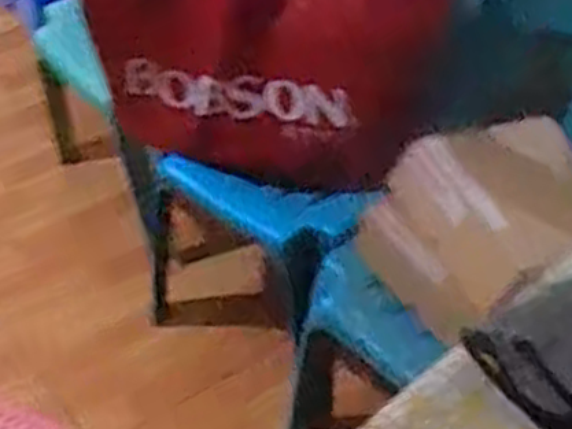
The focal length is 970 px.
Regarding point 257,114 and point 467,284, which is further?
point 257,114

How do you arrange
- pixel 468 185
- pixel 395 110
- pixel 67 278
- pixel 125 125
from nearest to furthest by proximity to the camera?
pixel 468 185, pixel 395 110, pixel 125 125, pixel 67 278

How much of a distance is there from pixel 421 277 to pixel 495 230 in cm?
11.8

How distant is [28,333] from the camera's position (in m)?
1.956

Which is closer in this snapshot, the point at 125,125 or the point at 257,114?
the point at 257,114

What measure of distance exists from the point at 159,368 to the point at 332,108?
0.656 meters

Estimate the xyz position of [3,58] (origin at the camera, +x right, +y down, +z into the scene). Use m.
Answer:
(-0.781, -0.429, 2.733)

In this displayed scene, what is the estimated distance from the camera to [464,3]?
1415 mm

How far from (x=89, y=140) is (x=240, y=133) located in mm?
851

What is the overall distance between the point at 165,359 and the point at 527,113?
2.699ft

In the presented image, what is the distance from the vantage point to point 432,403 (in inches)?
33.15

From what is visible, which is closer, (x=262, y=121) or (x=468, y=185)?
(x=468, y=185)

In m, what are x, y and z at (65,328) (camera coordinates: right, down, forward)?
(-0.447, 0.231, 1.956)

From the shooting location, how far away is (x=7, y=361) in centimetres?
191.0

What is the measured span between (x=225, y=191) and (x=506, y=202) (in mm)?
504

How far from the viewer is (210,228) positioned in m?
2.052

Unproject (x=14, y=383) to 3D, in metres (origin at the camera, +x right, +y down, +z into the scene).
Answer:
(-0.530, 0.329, 1.873)

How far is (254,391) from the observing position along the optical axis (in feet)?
6.029

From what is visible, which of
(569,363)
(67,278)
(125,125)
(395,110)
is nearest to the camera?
(569,363)

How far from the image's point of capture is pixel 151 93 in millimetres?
1597

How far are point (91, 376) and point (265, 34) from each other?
75.0 cm

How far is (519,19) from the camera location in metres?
1.399

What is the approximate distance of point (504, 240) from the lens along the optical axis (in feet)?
4.376
